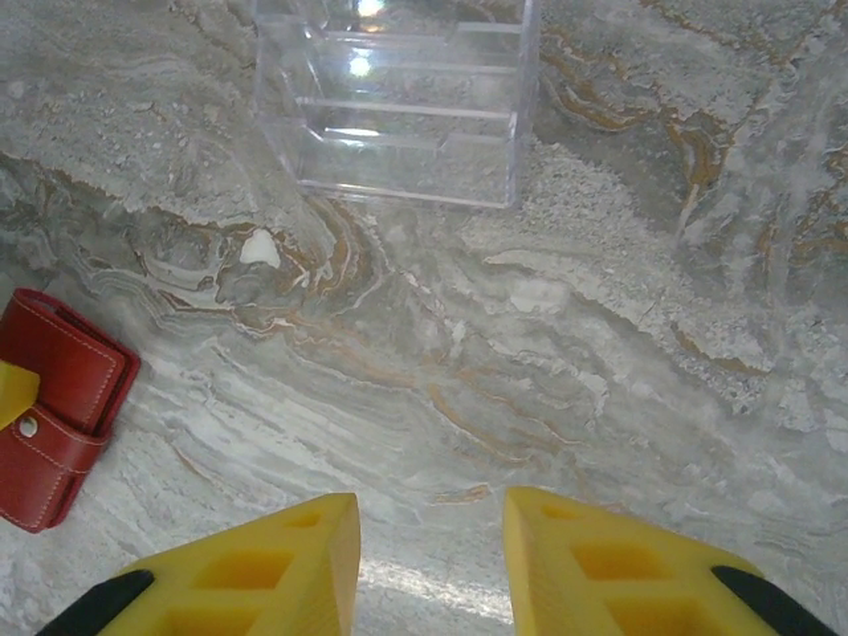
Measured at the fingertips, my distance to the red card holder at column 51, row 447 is 9.5in.
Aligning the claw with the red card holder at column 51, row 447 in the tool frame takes 7.2in to the left and 3.6in down.
